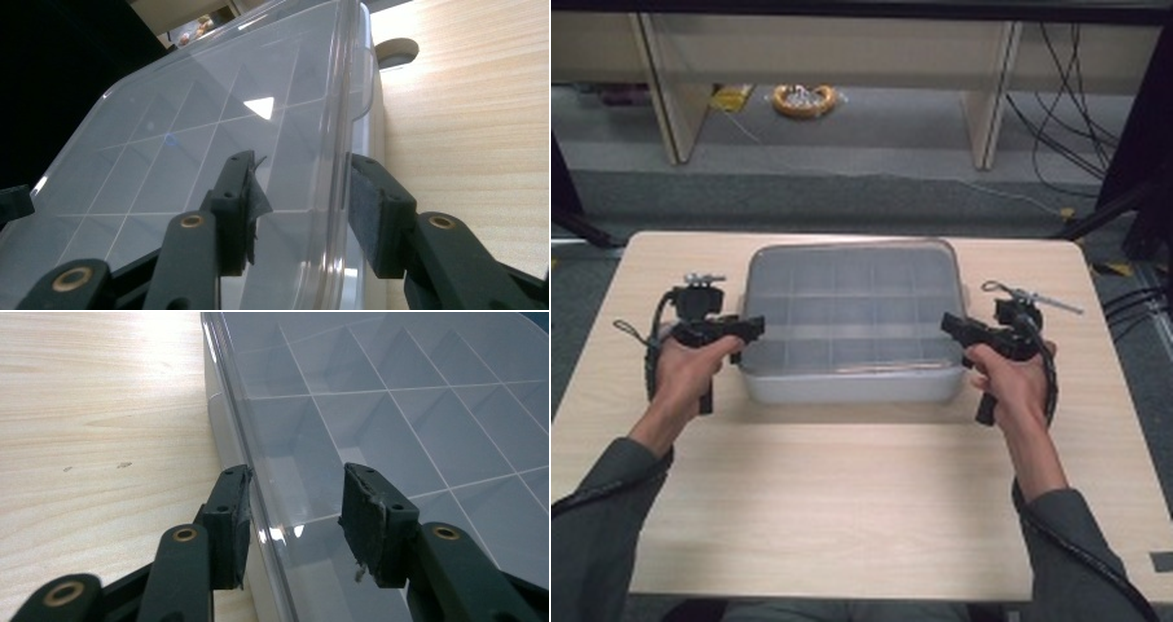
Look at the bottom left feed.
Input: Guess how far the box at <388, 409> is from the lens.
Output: about 19.3 cm
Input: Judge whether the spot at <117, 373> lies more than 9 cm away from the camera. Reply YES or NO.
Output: YES
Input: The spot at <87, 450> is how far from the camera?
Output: about 18.6 cm
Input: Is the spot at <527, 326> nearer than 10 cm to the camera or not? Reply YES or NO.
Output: NO
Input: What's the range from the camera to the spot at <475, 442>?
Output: about 19.9 cm
